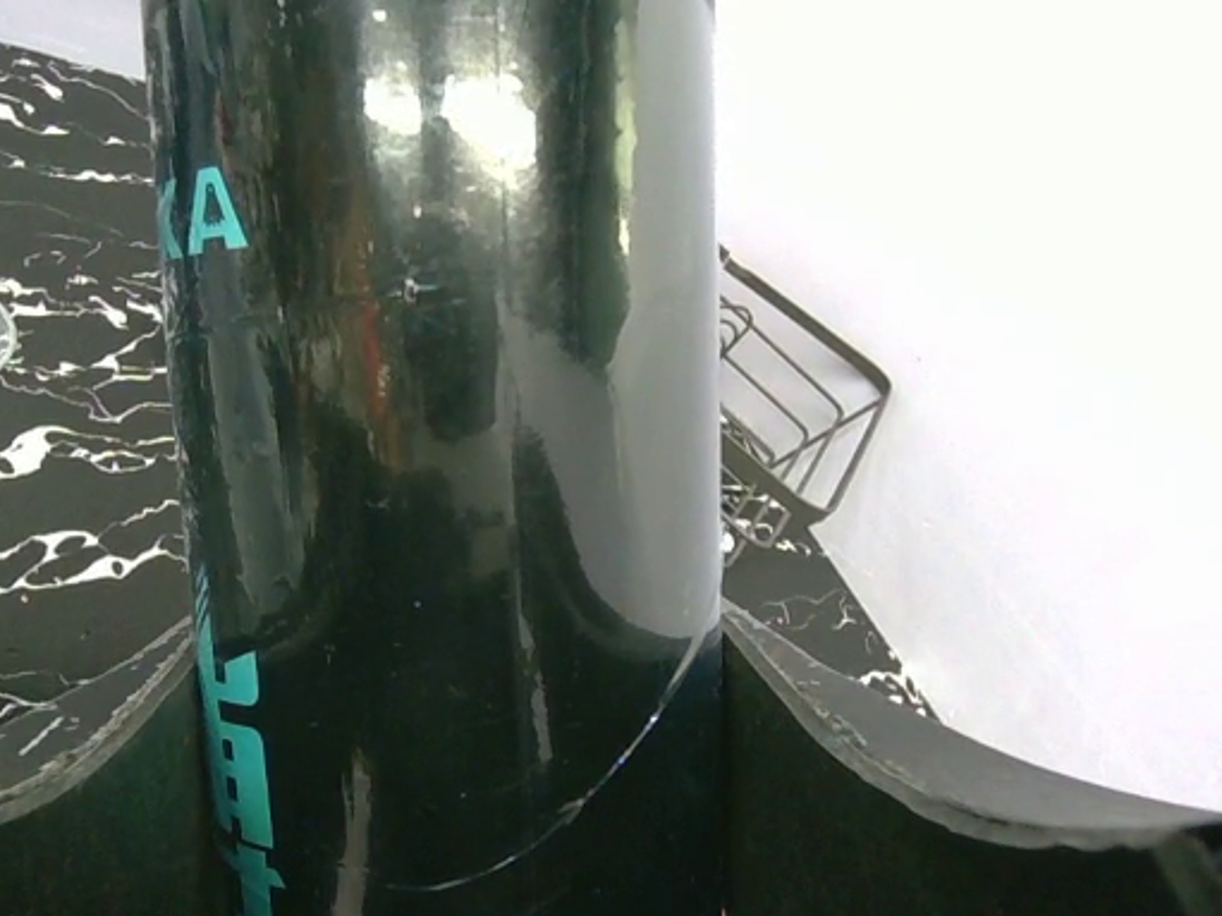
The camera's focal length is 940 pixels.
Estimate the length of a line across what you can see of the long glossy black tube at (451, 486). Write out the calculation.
Physical size: about 5.9 cm
Opposite edges: (185, 491), (716, 483)
Size in pixels = sqrt((716 - 185)^2 + (491 - 483)^2) = 531 px
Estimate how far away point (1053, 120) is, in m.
0.560
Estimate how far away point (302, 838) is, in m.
0.098
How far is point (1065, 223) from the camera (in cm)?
55.6
